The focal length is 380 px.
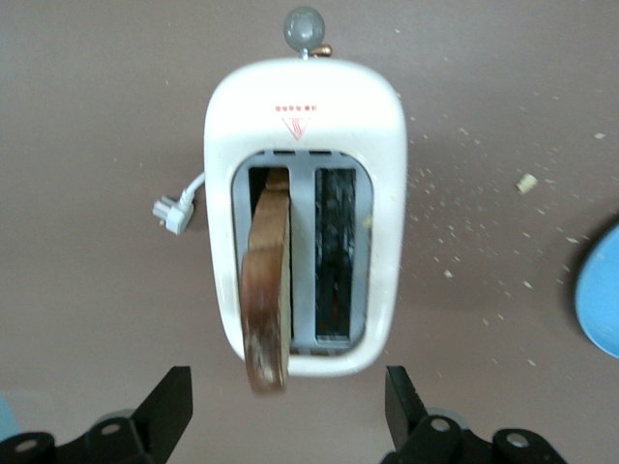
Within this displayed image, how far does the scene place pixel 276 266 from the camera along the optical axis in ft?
0.615

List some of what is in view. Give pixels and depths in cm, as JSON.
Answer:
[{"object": "blue plate", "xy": [600, 301], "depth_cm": 40.7}, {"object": "white toaster", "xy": [387, 145], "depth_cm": 21.9}]

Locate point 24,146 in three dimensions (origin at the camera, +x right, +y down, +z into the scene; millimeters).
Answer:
(-313, -98, 404)

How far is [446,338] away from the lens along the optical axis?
449 mm

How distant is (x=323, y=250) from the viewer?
0.256 m

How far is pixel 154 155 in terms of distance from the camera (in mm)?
396

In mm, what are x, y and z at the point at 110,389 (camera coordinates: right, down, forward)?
(-285, 216, 524)

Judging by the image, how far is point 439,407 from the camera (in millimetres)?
488

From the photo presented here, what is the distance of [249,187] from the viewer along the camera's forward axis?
241 millimetres

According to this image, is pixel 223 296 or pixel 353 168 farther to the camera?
pixel 223 296

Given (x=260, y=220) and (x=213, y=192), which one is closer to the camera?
(x=260, y=220)

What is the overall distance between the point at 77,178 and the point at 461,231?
424 mm

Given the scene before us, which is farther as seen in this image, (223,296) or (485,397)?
(485,397)

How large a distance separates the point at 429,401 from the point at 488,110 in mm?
361

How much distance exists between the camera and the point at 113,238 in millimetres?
436

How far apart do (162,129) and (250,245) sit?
0.254 metres

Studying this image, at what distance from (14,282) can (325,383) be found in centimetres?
41.6

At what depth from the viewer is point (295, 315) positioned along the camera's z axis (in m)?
0.273
